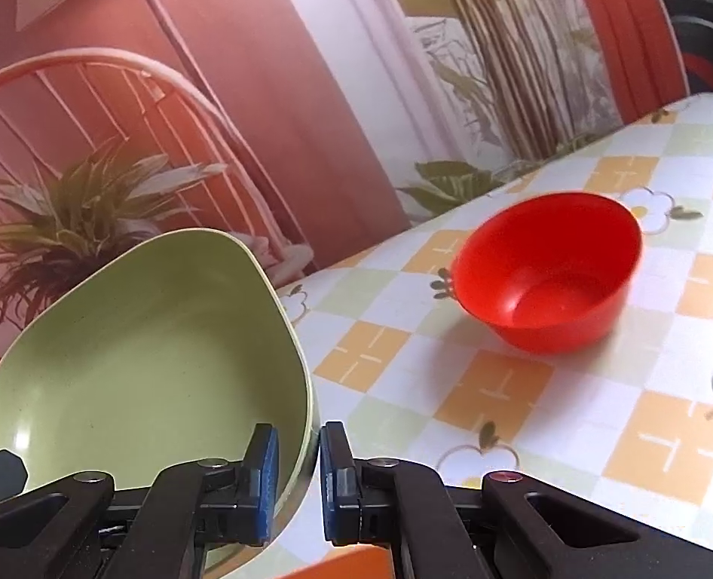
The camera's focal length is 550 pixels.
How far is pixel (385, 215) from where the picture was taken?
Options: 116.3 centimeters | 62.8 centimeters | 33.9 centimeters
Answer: 62.8 centimeters
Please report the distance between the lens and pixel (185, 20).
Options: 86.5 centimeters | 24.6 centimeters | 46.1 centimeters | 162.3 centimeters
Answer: 46.1 centimeters
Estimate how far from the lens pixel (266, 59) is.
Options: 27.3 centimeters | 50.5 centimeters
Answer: 50.5 centimeters
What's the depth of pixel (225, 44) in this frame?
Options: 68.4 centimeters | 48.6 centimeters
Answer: 48.6 centimeters
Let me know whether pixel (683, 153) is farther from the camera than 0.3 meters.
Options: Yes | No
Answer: Yes
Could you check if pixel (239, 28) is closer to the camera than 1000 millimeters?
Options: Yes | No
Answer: Yes
